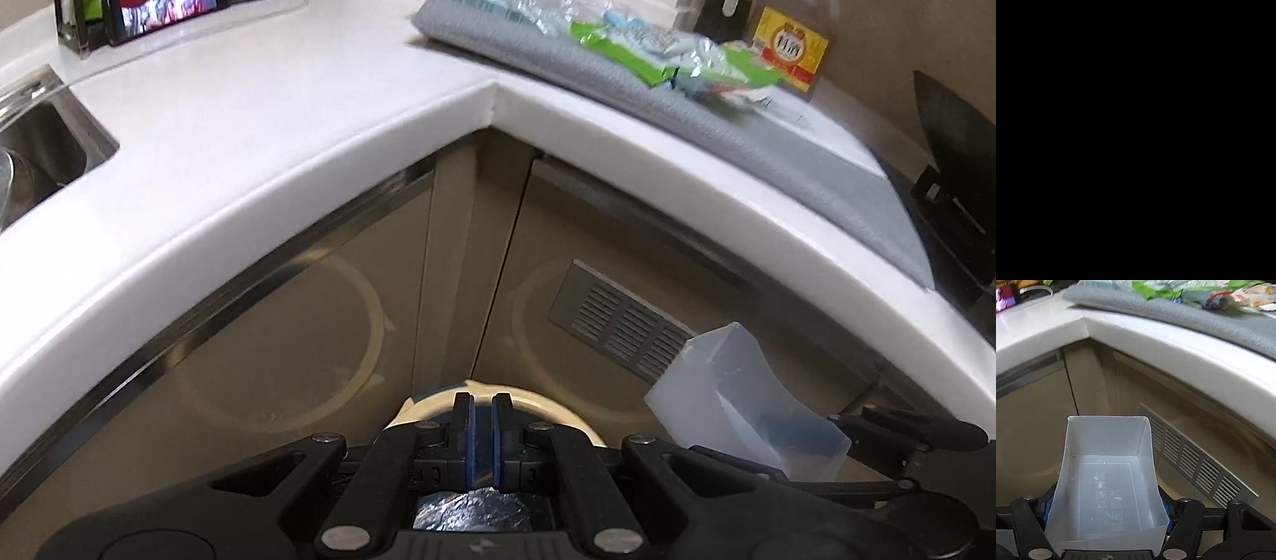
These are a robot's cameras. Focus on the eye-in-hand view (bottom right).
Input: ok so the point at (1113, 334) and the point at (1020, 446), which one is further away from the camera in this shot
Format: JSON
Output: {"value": "point at (1020, 446)"}
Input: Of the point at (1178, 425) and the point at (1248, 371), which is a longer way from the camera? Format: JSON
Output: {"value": "point at (1178, 425)"}
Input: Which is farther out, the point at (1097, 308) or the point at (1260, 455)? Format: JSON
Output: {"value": "point at (1097, 308)"}
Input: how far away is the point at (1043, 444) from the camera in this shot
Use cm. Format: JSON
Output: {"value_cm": 42.4}
